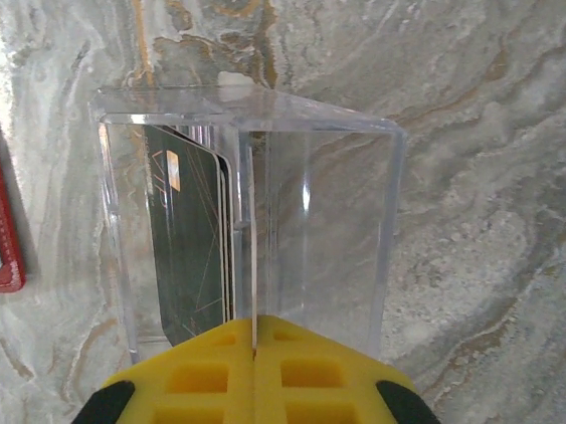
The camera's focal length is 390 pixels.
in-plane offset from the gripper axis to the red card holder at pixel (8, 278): left: 0.092 meters; down: 0.025 meters
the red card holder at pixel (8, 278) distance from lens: 0.150 meters
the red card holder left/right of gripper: left
